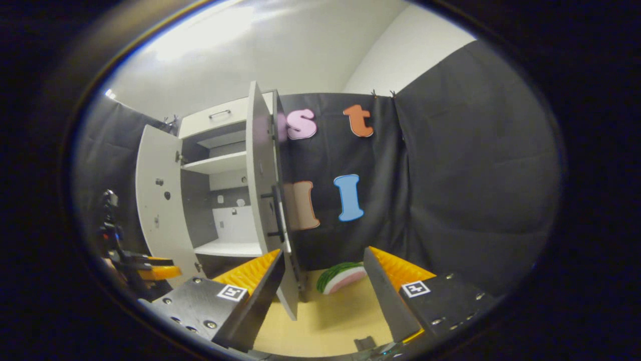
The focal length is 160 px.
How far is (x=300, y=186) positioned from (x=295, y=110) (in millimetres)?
597

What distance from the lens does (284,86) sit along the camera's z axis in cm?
209.0

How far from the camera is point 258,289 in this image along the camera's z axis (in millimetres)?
78

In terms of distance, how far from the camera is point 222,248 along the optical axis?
2.112ft

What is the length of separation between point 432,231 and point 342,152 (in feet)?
2.704

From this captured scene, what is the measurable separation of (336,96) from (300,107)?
0.984ft

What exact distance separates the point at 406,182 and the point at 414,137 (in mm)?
364

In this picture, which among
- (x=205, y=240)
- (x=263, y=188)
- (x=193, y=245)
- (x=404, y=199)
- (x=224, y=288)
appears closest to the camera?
(x=224, y=288)

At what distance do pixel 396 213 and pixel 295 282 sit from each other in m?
0.789

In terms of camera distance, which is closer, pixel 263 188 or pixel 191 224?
pixel 263 188

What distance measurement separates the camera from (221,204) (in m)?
0.820

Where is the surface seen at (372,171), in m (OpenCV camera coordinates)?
(0.333, -0.098, 1.009)

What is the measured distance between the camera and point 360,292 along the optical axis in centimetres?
64.6

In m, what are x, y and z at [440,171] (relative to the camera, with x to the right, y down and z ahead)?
(0.700, -0.088, 0.753)

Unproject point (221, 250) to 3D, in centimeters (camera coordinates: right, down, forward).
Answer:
(-48.4, 36.5, 60.5)

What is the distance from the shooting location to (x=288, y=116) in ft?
3.203

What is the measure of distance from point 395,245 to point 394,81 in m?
1.627

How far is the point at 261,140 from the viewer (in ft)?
1.347

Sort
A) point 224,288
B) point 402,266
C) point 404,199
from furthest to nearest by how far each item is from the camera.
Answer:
1. point 404,199
2. point 402,266
3. point 224,288

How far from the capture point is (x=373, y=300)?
1.824 ft

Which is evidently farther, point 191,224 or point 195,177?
point 195,177

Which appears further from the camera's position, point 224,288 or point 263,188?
point 263,188

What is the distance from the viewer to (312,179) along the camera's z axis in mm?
963
